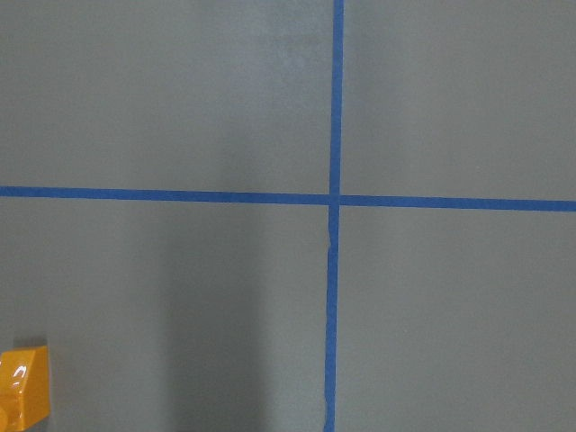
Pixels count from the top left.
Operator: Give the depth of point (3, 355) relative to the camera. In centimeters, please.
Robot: roughly 37 cm
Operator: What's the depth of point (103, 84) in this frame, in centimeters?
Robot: roughly 41 cm
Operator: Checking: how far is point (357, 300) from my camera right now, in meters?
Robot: roughly 0.39 m
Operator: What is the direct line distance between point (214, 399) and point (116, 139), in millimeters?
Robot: roughly 263 mm
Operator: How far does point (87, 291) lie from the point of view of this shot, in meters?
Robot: roughly 0.39 m
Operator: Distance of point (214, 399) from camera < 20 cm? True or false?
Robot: false
